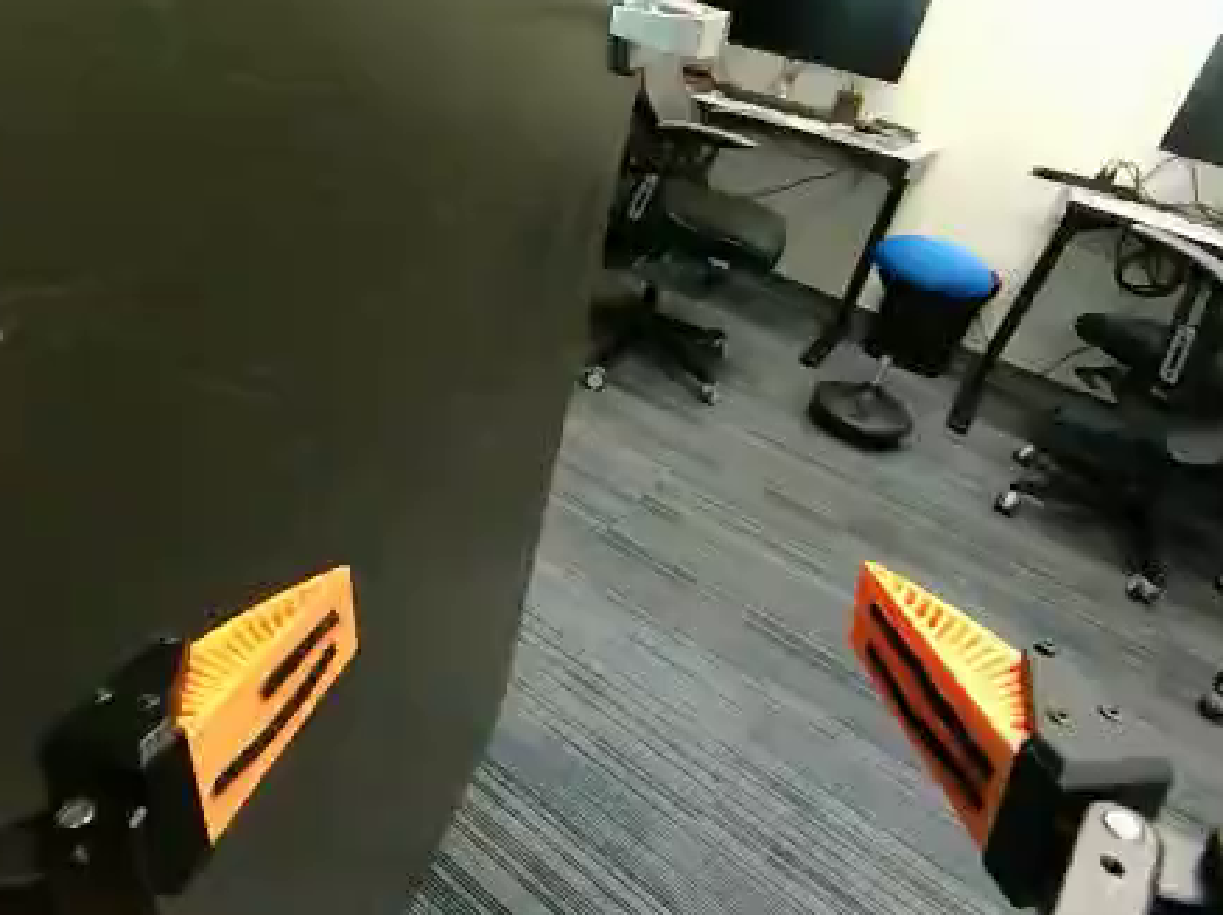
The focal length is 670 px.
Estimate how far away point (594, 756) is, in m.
1.054
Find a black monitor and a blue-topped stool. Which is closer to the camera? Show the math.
Black monitor: at (846, 9), depth: about 227.3 cm
Blue-topped stool: at (938, 284), depth: about 170.4 cm
Compare the depths: 170.4 < 227.3
Answer: blue-topped stool
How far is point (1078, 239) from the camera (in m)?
2.308
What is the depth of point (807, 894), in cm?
94.3
